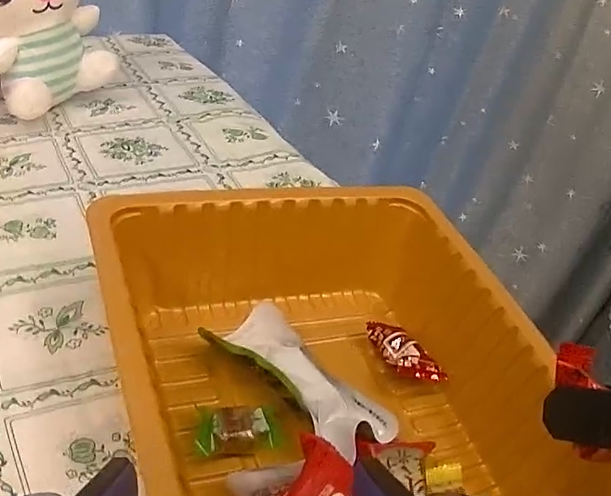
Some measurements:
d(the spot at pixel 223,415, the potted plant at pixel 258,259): potted plant not found
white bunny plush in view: yes
